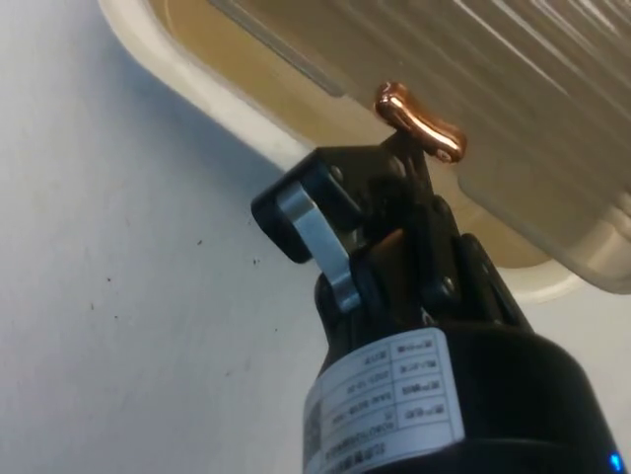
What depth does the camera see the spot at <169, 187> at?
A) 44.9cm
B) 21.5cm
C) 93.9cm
A) 44.9cm
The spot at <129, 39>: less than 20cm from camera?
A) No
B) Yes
A) No
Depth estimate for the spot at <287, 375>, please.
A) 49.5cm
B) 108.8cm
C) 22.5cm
A) 49.5cm
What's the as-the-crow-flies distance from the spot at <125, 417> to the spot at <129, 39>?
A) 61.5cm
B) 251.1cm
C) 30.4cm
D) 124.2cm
C) 30.4cm
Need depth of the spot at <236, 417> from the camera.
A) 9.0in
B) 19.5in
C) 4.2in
B) 19.5in
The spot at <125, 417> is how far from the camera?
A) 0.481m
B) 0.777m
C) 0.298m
A) 0.481m
